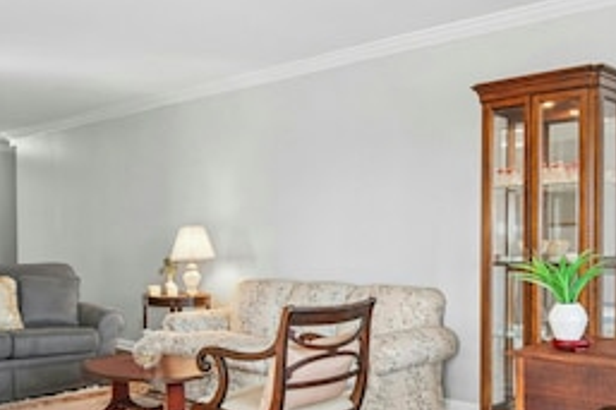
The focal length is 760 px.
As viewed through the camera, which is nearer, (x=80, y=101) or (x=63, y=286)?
(x=63, y=286)

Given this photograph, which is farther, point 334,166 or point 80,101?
point 80,101

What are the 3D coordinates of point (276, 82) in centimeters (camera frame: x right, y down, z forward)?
(-21, -97, 620)

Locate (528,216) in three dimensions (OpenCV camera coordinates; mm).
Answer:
(1216, 67, 4014)

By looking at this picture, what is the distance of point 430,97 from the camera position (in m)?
4.95

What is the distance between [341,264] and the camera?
18.3ft

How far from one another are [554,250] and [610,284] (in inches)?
13.2

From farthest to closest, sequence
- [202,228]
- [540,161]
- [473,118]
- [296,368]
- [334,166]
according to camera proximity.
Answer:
[202,228] > [334,166] > [473,118] > [540,161] > [296,368]

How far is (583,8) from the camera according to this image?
4.11 meters

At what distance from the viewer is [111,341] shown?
593 cm

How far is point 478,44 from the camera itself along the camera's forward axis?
468 centimetres

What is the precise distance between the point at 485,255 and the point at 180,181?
377cm

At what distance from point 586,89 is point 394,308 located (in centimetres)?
188

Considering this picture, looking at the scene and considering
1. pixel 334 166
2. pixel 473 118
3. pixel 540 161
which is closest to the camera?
pixel 540 161

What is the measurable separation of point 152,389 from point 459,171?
2.62 m

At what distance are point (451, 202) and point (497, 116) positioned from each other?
30.9 inches

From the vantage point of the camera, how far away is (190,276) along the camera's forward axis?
653 centimetres

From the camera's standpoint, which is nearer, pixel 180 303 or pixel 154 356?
pixel 154 356

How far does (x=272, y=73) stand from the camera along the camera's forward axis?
6.19 metres

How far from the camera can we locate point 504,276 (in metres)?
4.18

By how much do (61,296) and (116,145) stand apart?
2.47m

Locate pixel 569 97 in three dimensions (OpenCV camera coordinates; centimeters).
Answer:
(137, -56, 383)

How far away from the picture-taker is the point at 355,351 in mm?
3488
